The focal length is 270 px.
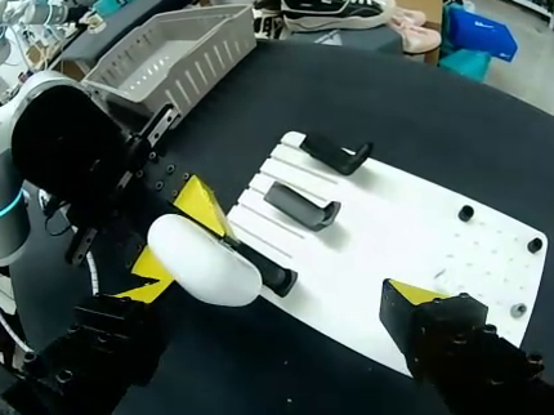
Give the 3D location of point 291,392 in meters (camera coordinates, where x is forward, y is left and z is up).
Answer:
(0.187, -0.011, -0.154)

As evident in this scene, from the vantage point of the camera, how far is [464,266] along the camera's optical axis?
181mm

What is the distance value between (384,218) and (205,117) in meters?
0.273

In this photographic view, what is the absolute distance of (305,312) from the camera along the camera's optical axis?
208 mm

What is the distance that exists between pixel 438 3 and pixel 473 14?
27.1cm

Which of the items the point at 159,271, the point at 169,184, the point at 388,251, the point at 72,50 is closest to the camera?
the point at 159,271

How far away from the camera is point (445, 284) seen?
0.593 ft

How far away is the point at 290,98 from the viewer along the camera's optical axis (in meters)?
0.327

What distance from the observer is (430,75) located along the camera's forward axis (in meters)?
0.283

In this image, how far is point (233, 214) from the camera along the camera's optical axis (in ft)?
0.869

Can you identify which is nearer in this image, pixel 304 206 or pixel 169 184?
pixel 169 184

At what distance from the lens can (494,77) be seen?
1.083 m

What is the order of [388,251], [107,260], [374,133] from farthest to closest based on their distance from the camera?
[107,260], [374,133], [388,251]

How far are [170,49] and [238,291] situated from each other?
24.27 inches

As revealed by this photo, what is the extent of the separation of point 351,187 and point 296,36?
1.821 feet

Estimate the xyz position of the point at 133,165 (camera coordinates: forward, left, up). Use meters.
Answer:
(0.157, 0.093, 0.025)

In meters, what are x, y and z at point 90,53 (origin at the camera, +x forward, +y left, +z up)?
(0.865, 0.852, 0.668)

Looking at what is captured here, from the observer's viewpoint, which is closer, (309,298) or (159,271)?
(159,271)

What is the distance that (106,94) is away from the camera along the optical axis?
0.419m

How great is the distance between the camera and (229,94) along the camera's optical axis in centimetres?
36.6

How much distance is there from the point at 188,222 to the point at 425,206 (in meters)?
0.195

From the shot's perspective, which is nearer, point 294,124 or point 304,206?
point 304,206

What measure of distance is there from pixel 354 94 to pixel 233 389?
1.122 ft
